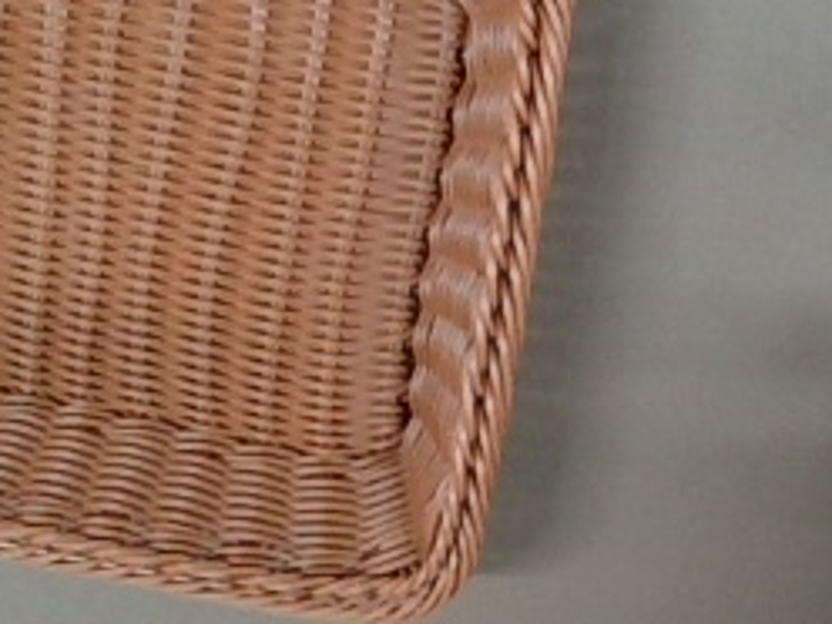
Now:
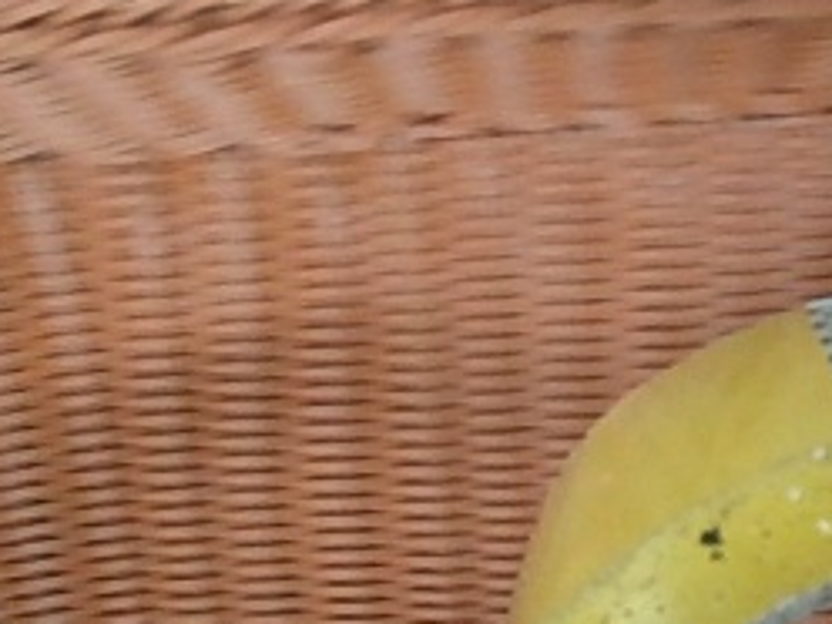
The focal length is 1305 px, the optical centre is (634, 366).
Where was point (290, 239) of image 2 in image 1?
out of view
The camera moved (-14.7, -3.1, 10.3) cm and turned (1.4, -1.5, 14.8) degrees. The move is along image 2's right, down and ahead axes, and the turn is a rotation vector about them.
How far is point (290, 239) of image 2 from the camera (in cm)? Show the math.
Same point in image 1: out of view, so can't triangulate
Depth by eye ≈ 33.4 cm
